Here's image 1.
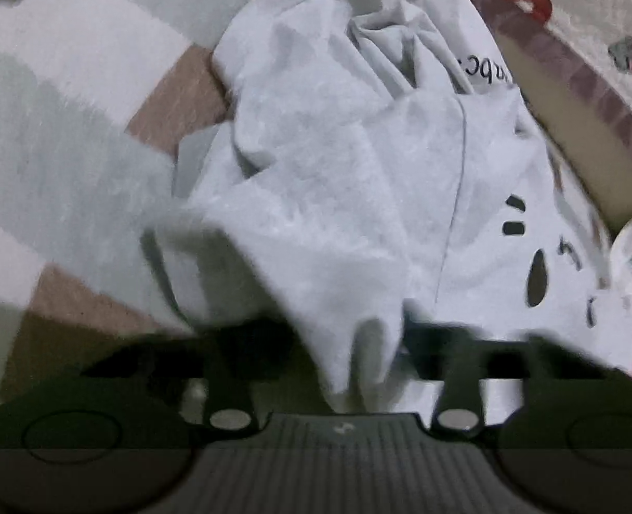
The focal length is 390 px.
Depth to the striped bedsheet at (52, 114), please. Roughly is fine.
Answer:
Roughly 14 cm.
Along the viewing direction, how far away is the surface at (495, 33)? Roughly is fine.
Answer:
Roughly 39 cm.
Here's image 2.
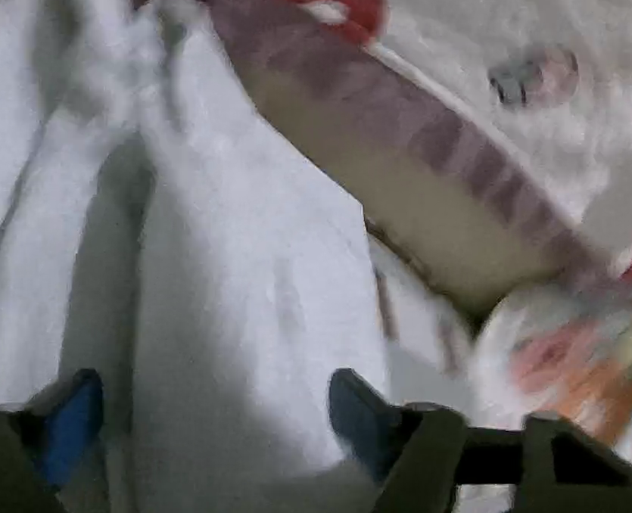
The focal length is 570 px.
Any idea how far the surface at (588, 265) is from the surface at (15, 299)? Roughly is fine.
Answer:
Roughly 63 cm.
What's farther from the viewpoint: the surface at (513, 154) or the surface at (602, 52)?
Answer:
The surface at (513, 154).
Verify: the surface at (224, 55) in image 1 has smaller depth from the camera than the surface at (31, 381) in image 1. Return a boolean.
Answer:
False
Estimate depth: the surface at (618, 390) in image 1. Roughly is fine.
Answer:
Roughly 6 cm.
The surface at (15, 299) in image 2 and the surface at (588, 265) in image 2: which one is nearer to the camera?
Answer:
The surface at (15, 299) in image 2.
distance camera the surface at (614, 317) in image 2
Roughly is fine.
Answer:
Roughly 77 cm.
